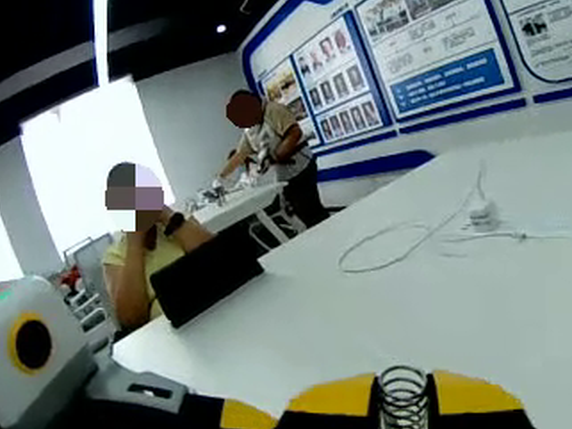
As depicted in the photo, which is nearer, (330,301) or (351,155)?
(330,301)

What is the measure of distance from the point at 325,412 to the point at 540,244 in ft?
1.402

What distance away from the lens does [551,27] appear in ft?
4.939

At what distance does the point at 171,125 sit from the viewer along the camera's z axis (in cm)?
465.3

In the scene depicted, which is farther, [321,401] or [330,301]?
[330,301]

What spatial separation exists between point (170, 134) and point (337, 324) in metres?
4.632

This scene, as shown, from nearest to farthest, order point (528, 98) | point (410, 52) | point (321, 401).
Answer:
point (321, 401)
point (528, 98)
point (410, 52)

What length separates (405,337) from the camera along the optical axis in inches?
14.09

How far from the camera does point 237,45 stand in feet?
15.934

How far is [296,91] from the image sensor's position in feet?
13.407

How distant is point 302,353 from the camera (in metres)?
0.422

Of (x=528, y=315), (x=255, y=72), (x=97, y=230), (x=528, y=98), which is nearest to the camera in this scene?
(x=528, y=315)

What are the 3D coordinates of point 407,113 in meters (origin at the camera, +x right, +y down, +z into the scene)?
(0.952, -0.827, 2.830)

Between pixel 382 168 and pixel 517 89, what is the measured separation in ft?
5.414

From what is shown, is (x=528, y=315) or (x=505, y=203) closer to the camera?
(x=528, y=315)

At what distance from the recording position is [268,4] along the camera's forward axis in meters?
3.828

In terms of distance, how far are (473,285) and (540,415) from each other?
0.699 feet

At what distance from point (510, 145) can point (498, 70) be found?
55.95 inches

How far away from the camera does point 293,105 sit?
427.6 centimetres

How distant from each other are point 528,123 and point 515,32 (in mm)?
600

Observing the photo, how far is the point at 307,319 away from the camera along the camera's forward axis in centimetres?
50.1

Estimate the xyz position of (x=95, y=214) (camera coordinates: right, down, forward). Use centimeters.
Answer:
(-238.5, 2.5, 419.1)

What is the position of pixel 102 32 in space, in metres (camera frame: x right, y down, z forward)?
(-1.821, -1.553, 2.872)
